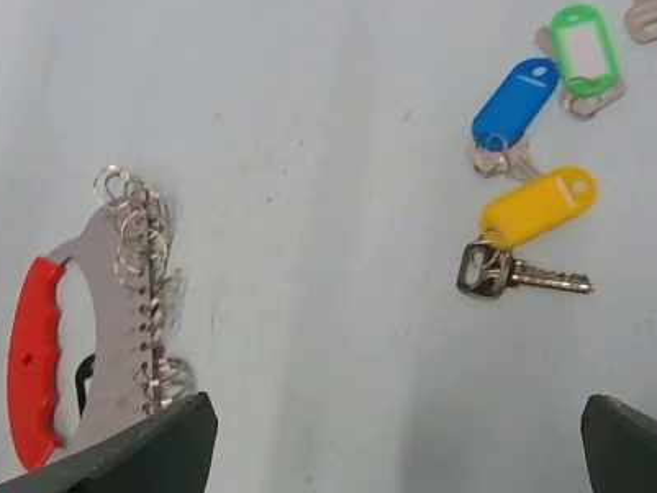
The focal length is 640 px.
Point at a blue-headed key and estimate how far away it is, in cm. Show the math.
Pixel: (502, 122)
Edge pixels: (483, 146), (549, 58)
Size in the image = √((549 − 483)² + (146 − 58)²) = 110 px
Real size ≈ 5.0 cm
Depth = focal length × real size / size in the image = 640 × 5.0 / 110 = 29.1 cm
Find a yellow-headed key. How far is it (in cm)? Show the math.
Pixel: (561, 195)
Edge pixels: (482, 234), (592, 179)
Size in the image = √((592 − 482)² + (234 − 179)²) = 123 px
Real size ≈ 4.9 cm
Depth = focal length × real size / size in the image = 640 × 4.9 / 123 = 25.5 cm
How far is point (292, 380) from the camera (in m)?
0.274
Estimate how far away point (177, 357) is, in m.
0.297
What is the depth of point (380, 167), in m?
0.292
